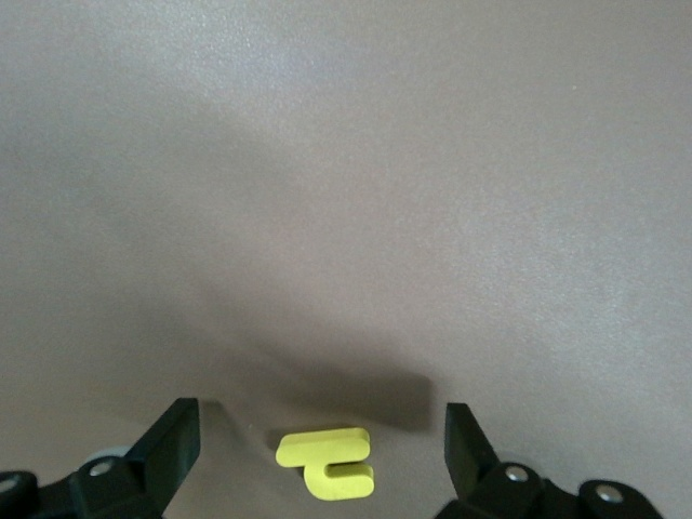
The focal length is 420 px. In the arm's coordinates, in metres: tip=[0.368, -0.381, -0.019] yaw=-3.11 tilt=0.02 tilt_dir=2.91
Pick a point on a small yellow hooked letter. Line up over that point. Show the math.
Small yellow hooked letter: at (325, 463)
Going straight down, the gripper lands at: (323, 422)
Gap right in the picture ≈ 0.002 m
Gap up in the picture ≈ -0.006 m
Picture right, in the arm's axes = (cos(yaw), sin(yaw)) = (cos(-3.11), sin(-3.11)) = (-1.000, -0.032)
Picture up, in the arm's axes = (-sin(yaw), cos(yaw)) = (0.032, -1.000)
Move = gap right * picture right + gap up * picture up = 0.002 * (-1.000, -0.032) + (-0.006) * (0.032, -1.000) = (-0.002, 0.006) m
Goal = tip + move = (0.368, -0.381) + (-0.002, 0.006) = (0.366, -0.375) m
Length of the move = sqrt((-0.002)^2 + 0.006^2) = 0.006 m
Lined up before the move (within 0.02 m)? 0.006 < 0.02, so yes
